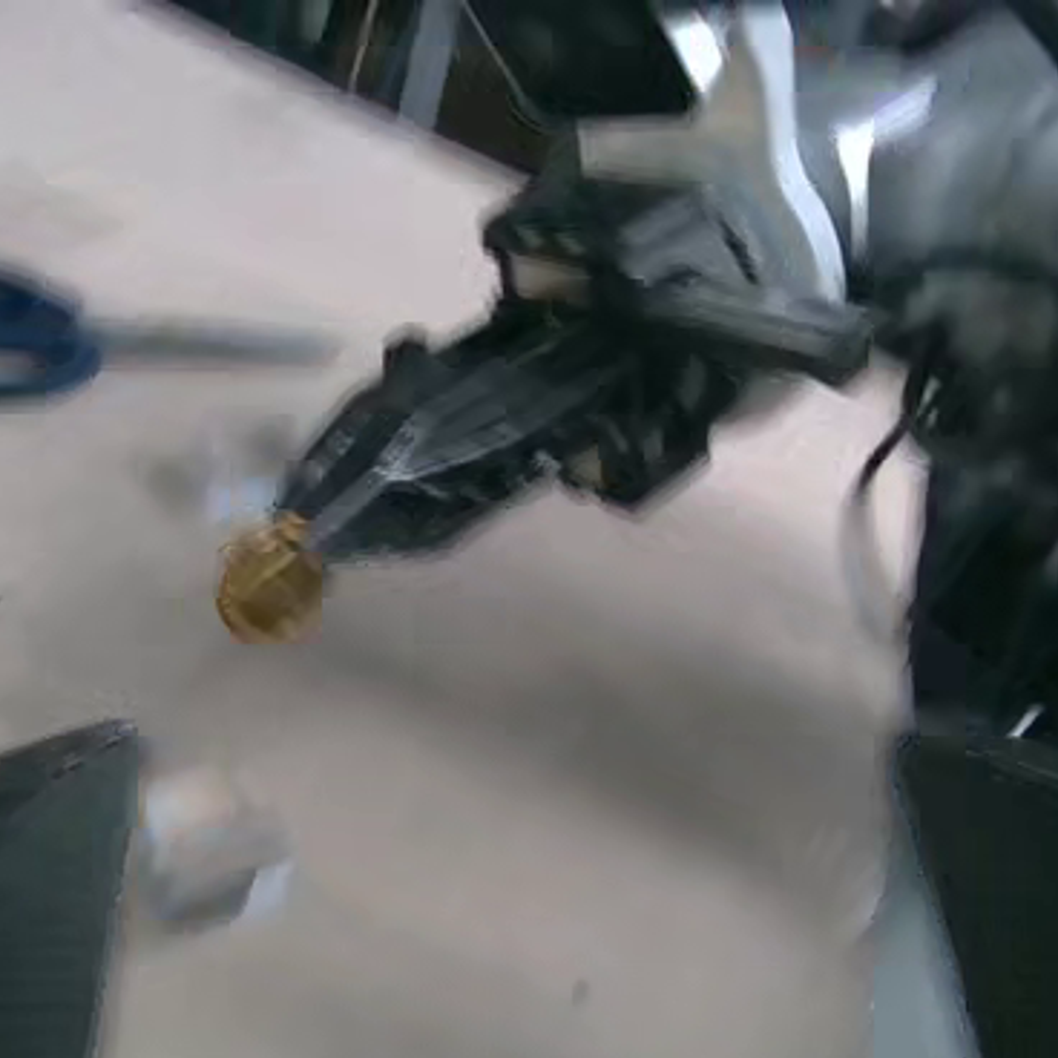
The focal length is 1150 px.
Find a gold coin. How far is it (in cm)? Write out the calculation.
Location: (265, 585)
Edges: (270, 518), (270, 642)
Apparent span = 642 − 518 = 124 px
Real span ≈ 2.2 cm
Distance from the camera = focal length × real span ÷ apparent span = 1150 × 2.2 ÷ 124 = 20.4 cm
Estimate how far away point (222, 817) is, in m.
0.253
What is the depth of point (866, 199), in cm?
25.3
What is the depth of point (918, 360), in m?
0.289
